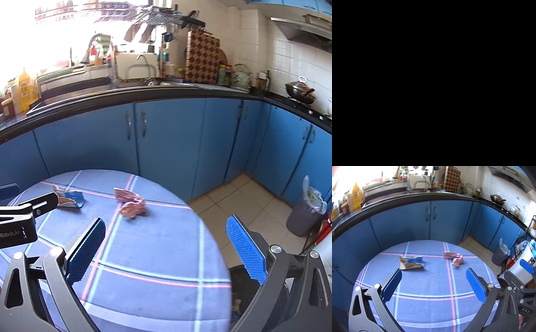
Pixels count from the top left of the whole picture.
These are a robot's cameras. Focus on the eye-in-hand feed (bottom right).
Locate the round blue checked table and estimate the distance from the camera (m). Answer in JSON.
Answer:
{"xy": [429, 293], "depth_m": 0.201}

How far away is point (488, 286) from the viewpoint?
0.061 meters

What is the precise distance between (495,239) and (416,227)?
52.21 inches

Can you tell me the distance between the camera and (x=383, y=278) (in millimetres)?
214

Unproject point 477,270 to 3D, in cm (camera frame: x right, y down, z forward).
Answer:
(17.0, 8.6, 26.6)

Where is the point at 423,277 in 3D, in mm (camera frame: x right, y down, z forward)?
(-32, 93, 239)

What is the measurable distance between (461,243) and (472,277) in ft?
4.325

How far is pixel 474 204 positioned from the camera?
866 millimetres

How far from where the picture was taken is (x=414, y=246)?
1.092 ft

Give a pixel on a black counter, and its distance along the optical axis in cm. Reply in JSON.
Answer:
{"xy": [408, 200], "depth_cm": 34.2}

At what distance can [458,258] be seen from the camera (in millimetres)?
284

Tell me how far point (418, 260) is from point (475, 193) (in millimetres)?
1721

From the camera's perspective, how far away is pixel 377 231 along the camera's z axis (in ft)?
1.034

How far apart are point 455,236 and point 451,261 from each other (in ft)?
2.605

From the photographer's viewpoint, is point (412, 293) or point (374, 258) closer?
point (412, 293)

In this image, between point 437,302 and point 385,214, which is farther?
point 385,214

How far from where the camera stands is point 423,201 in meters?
0.406

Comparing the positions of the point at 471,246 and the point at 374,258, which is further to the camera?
the point at 471,246

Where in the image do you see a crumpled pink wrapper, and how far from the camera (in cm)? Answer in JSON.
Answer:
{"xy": [454, 257], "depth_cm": 29.0}

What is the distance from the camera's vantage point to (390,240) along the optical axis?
405 millimetres
